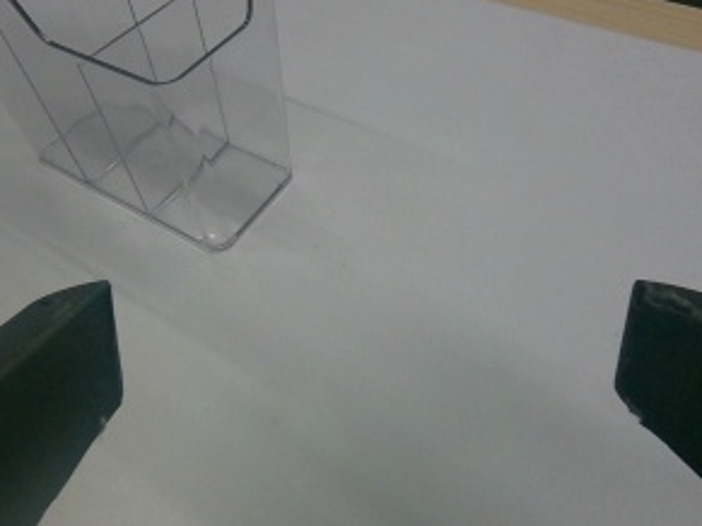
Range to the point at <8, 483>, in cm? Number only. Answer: 6.0
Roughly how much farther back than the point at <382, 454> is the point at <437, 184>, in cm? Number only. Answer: 7.3
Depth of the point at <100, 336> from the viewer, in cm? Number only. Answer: 7.9
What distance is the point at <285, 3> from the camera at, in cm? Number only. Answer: 35.0
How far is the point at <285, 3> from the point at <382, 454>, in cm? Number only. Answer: 30.0
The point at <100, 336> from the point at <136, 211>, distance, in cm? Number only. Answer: 17.5
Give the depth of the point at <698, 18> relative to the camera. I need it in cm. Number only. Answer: 36.5
